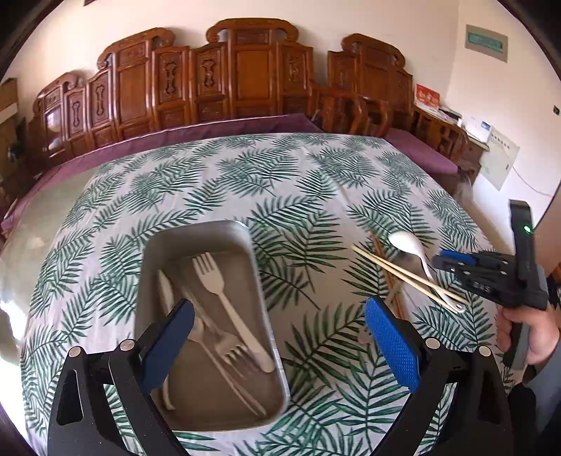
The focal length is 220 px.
depth reading for pixel column 362, row 116:
25.9 in.
pixel column 376, row 360/pixel column 377, row 397 closer to camera:
Pixel column 377, row 397.
farther of pixel column 124, row 194 and pixel column 378, row 286:
Pixel column 124, row 194.
direct distance pixel column 377, row 397–pixel column 378, row 286:
5.6 in.
distance camera to pixel column 122, row 283:
9.0 in.
Euclidean distance pixel column 362, row 116 to pixel column 376, row 360:
30.3 in.
distance from camera to pixel column 235, row 117:
41.4 in.
